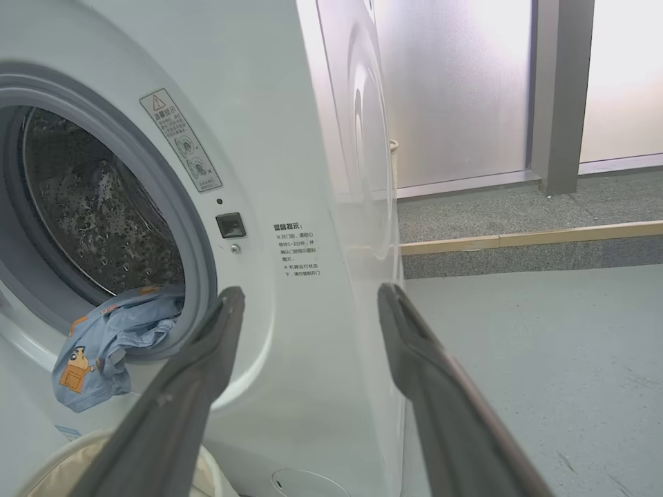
Measured from the camera, the spot at [228, 329] is 3.5 inches away.
The raised step at pixel [574, 239] lies at a distance from the spot at [309, 143] of about 37.1 inches.
From the spot at [241, 138] to the spot at [501, 122] it is 46.4 inches.
From the look of it, the spot at [343, 385] is 13.3 inches from the camera.
Relative to the camera, the spot at [309, 143] sits at a depth of 9.0 inches.
